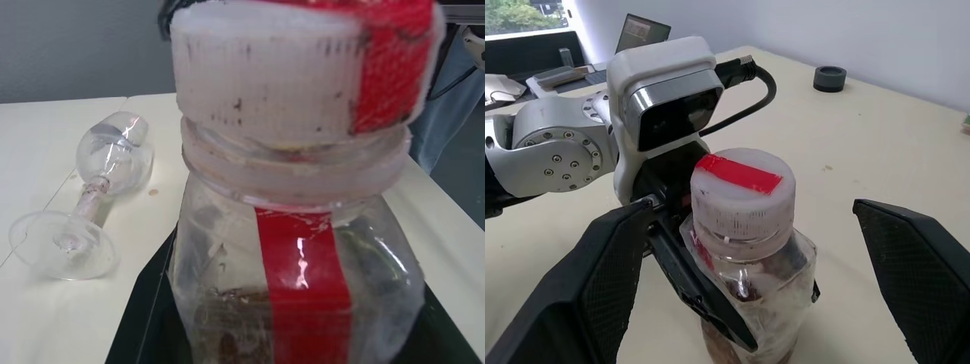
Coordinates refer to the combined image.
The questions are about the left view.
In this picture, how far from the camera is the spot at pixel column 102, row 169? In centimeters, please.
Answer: About 29.1 centimeters.
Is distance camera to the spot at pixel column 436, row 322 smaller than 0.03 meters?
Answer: no
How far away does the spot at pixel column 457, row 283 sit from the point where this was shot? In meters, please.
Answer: Close to 0.213 meters.
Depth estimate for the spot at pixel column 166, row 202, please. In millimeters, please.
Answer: Somewhere near 296 millimeters.
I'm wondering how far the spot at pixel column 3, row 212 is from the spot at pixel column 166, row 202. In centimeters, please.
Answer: Just about 16.6 centimeters.
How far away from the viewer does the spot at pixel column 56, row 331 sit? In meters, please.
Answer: I'd estimate 0.198 meters.
